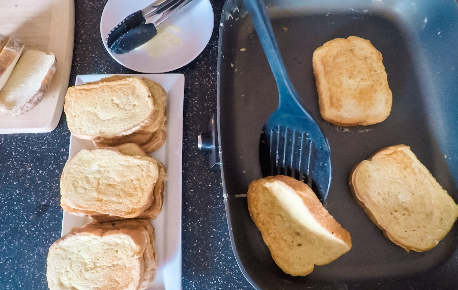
**Question:** How long does the slice of bread seen at (295,225) measure from end to end?
Options: 3 in | 7 in | 2 in | 5 in
**Answer:** 5 in

